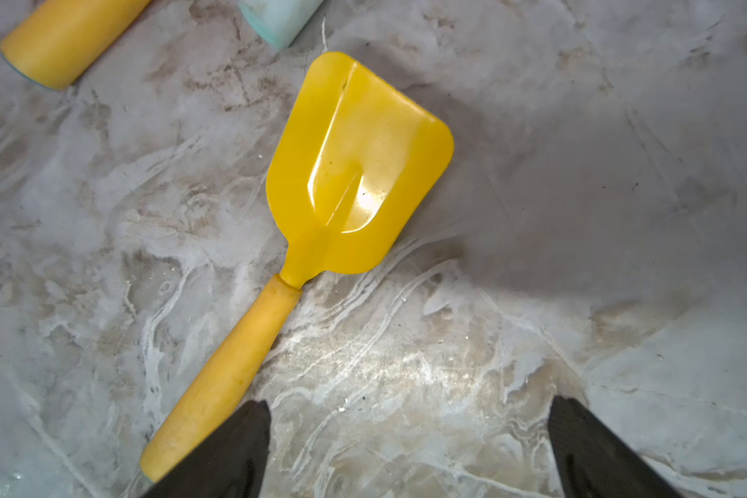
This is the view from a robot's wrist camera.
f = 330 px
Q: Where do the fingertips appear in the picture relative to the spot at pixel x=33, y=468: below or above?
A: Above.
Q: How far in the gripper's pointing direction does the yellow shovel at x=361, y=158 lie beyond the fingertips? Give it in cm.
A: 9.2 centimetres.
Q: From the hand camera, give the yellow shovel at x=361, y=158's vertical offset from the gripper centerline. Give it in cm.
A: Up 4.5 centimetres.
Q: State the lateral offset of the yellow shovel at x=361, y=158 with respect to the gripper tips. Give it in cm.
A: Left 2.6 centimetres.
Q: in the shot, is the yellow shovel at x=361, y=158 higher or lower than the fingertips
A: Higher.
